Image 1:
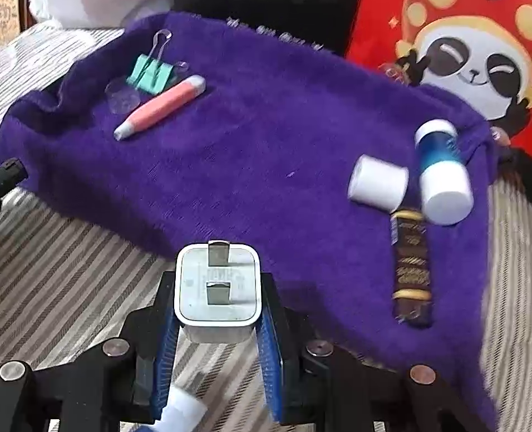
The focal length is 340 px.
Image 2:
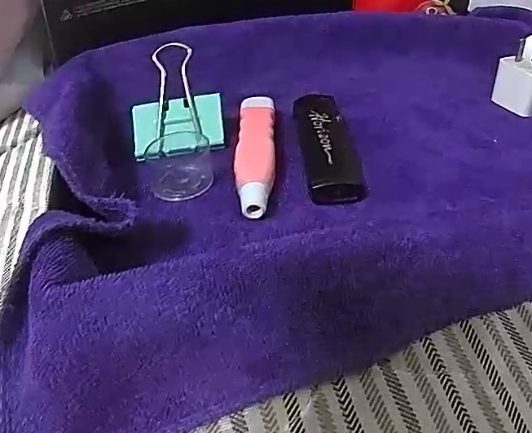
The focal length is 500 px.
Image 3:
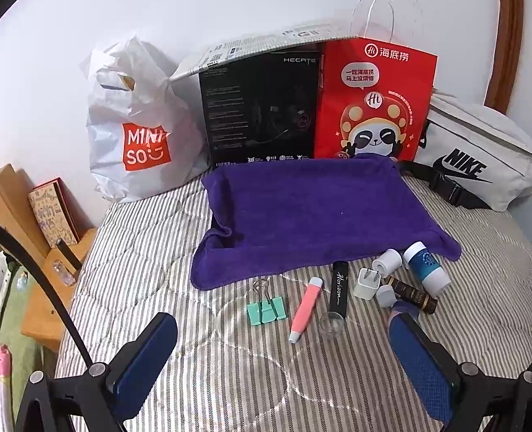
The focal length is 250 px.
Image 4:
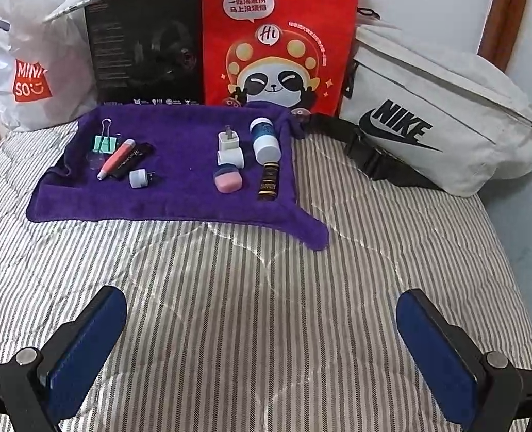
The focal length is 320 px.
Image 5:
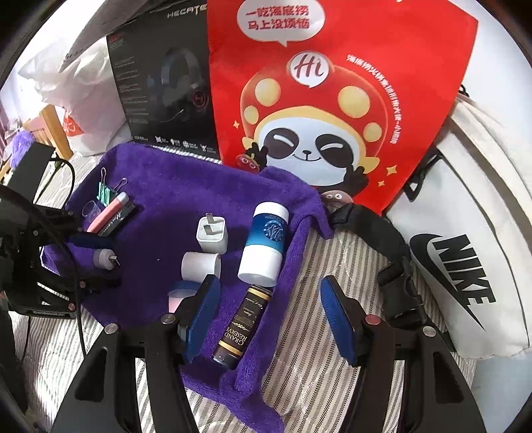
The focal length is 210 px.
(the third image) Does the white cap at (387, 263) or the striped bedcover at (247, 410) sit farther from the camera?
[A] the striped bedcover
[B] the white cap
[B] the white cap
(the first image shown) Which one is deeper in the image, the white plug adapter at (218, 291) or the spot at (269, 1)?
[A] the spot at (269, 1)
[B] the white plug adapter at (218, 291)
[A] the spot at (269, 1)
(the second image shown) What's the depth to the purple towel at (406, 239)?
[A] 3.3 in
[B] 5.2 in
[B] 5.2 in
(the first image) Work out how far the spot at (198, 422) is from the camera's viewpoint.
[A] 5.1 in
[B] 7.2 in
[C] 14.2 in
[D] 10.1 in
[A] 5.1 in
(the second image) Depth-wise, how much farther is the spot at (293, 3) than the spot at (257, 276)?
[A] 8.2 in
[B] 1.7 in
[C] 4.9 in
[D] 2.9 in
[A] 8.2 in
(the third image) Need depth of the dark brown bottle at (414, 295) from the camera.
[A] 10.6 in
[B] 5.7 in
[A] 10.6 in
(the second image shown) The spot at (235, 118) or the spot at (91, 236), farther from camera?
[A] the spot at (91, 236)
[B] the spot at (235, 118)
[B] the spot at (235, 118)
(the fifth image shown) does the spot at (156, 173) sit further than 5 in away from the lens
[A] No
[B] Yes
[B] Yes
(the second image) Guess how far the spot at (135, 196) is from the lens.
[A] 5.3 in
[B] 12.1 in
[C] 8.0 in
[C] 8.0 in
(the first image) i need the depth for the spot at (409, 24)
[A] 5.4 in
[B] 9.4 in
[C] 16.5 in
[B] 9.4 in
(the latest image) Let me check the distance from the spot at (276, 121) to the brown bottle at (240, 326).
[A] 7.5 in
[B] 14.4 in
[A] 7.5 in
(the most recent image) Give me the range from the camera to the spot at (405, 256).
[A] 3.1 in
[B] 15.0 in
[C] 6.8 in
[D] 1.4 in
[C] 6.8 in
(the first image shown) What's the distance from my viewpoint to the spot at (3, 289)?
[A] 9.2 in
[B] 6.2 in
[B] 6.2 in
